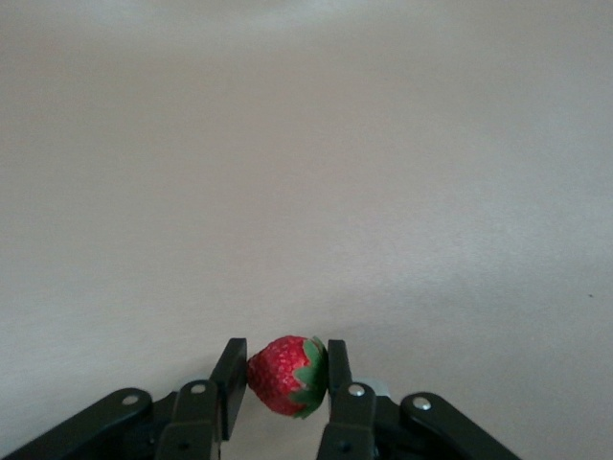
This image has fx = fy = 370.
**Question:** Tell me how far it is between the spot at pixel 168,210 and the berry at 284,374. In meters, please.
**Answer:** 0.129 m.

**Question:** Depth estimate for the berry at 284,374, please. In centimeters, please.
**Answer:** 13.6 cm.

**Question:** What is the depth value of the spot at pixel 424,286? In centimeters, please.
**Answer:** 22.7 cm.

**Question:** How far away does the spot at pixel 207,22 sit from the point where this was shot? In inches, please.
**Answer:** 10.2 in.

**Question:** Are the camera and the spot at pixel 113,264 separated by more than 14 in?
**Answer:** No.

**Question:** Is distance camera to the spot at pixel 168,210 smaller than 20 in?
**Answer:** Yes.

